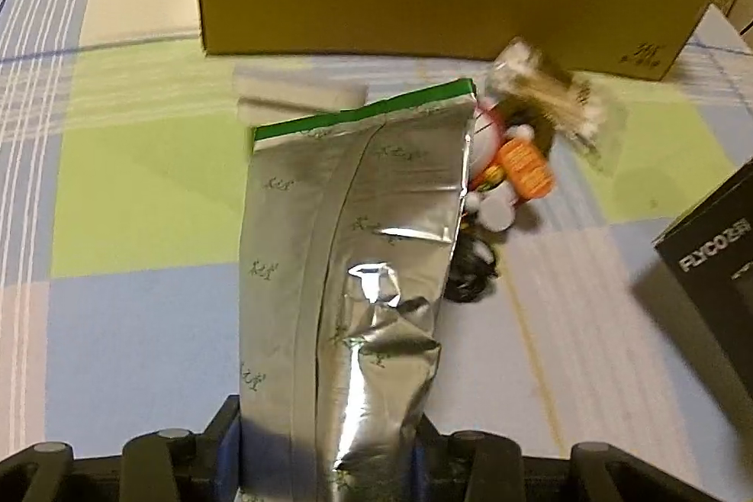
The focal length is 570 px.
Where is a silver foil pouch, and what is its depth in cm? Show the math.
Position in the image: (354, 200)
Edge pixels: (239, 308), (433, 329)
Size in pixels = sqrt((433 - 239)^2 + (329 - 308)^2) = 195 px
Physical size: about 4.9 cm
Distance from the camera = focal length * physical size / size in pixels = 570 * 4.9 / 195 = 14.3 cm
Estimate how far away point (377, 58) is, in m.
0.34
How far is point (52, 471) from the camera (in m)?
0.08
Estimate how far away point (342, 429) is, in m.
0.12
